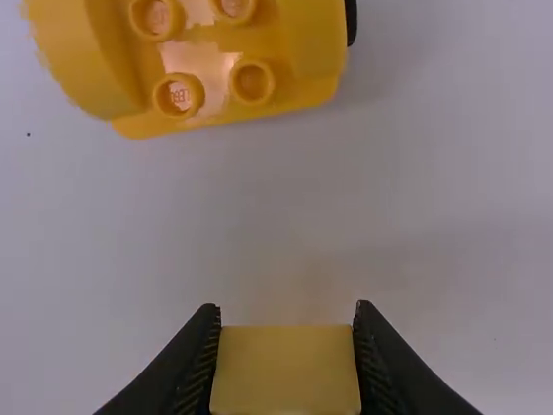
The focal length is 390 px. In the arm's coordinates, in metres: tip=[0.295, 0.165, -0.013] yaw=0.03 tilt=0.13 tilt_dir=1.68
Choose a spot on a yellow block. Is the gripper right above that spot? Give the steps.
Yellow block: at (286, 372)
Spot straight below the gripper: (285, 324)
Error right in the image: about 0.000 m
Error up in the image: about -0.001 m
Image right, in the arm's axes = (cos(yaw), sin(yaw)) = (cos(0.03), sin(0.03)) = (1.000, 0.030)
Image up, in the arm's axes = (-sin(yaw), cos(yaw)) = (-0.030, 1.000)
Move = error right * image right + error up * image up = 0.000 * (1.000, 0.030) + (-0.001) * (-0.030, 1.000) = (0.000, -0.001) m
Goal = tip + move = (0.295, 0.165) + (0.000, -0.001) = (0.295, 0.164) m
Distance to move = sqrt(0.000^2 + (-0.001)^2) = 0.001 m
Lined up (within 0.02 m)? 0.001 < 0.02, so yes
